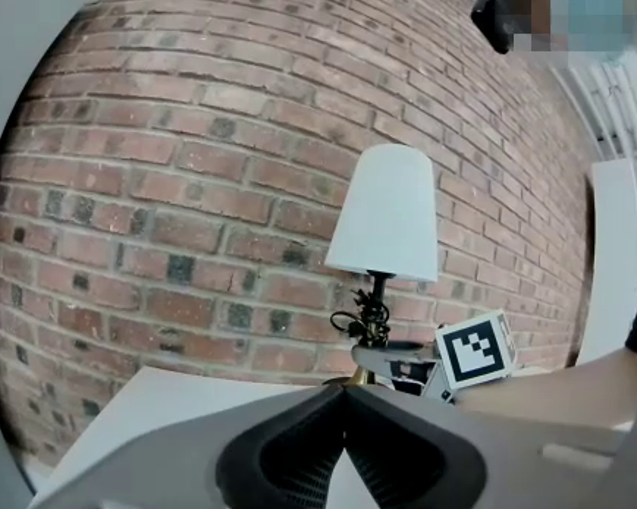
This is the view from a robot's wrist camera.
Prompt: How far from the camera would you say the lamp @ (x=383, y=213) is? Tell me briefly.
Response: The depth is 26.5 cm.

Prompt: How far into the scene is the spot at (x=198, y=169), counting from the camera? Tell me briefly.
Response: Roughly 32.7 cm from the viewpoint.

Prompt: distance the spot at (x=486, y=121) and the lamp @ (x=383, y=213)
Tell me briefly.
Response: Roughly 58.2 cm in a straight line.

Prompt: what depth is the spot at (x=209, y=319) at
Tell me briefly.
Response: It's 32.7 cm away.

